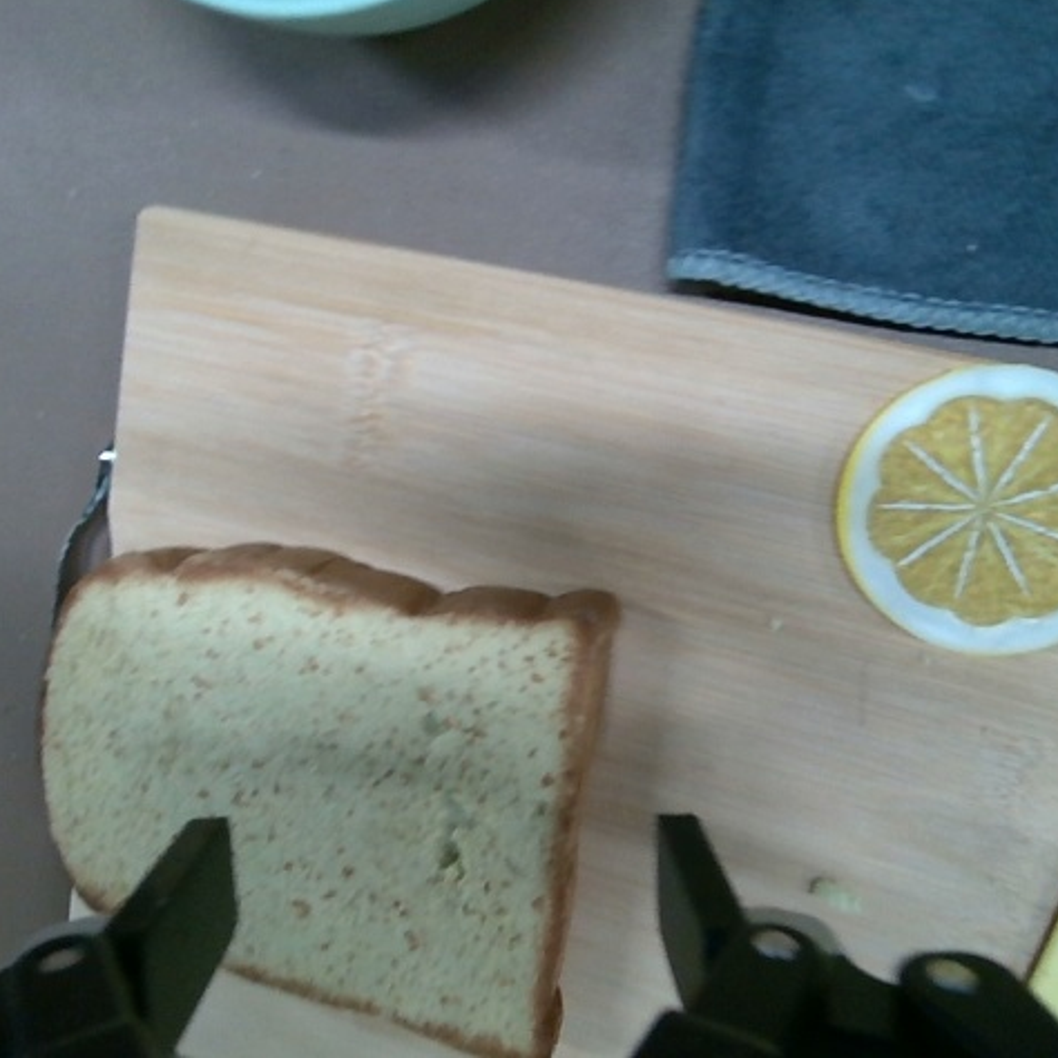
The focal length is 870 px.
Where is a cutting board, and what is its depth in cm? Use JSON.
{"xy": [456, 422], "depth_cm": 20.2}
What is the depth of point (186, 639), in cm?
21.0
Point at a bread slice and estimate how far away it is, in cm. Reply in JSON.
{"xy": [387, 733], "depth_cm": 20.2}
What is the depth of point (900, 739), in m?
0.188
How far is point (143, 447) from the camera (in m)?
0.224
